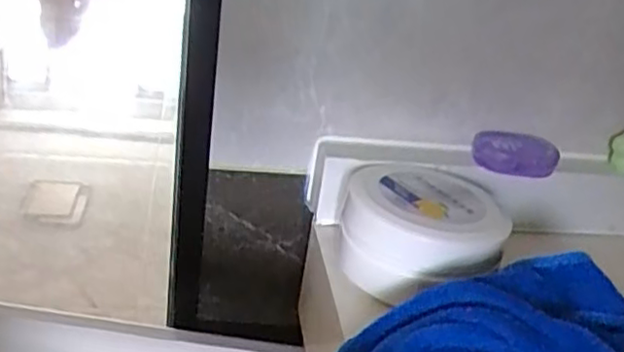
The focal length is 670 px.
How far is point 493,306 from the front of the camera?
1.059ft

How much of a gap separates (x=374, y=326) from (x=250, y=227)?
0.596 feet

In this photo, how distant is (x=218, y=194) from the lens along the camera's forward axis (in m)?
0.497

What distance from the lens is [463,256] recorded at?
378 millimetres

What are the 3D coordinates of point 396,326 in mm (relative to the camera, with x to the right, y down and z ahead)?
(43, 78, 345)

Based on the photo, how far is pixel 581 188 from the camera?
495 mm

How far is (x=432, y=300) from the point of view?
0.348 meters

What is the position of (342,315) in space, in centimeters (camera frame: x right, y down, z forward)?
(1.9, 8.8, 42.0)

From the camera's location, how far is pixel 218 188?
49.2cm

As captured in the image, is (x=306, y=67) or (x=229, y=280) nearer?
(x=306, y=67)

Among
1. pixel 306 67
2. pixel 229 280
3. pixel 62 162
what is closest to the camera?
pixel 306 67

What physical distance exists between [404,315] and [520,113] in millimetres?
208

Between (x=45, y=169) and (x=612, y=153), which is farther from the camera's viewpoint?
(x=45, y=169)

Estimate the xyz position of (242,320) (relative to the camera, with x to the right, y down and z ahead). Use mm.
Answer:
(-58, 120, 555)

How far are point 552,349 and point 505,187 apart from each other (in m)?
0.186

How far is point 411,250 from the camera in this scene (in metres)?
0.384

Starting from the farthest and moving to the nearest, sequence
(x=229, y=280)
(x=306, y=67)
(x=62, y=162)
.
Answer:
(x=62, y=162), (x=229, y=280), (x=306, y=67)

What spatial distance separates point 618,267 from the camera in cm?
45.8

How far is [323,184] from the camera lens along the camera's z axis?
0.473m

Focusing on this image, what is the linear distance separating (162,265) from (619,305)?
5.163 feet

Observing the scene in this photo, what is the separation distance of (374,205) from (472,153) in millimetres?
131

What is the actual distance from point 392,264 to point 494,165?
12.5cm

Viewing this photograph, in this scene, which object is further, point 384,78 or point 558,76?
point 384,78
